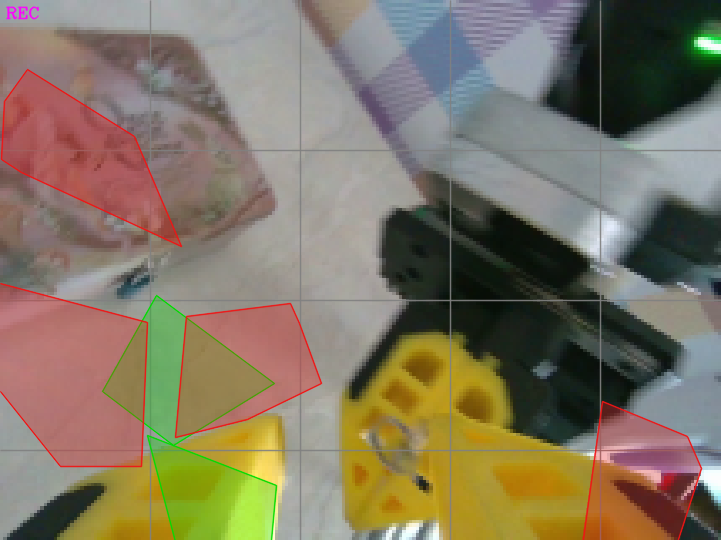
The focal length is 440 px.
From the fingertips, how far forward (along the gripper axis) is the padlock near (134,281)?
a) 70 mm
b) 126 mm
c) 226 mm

c

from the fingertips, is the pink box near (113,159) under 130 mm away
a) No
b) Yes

a

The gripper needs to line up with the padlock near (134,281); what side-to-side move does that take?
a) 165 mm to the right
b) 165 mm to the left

b

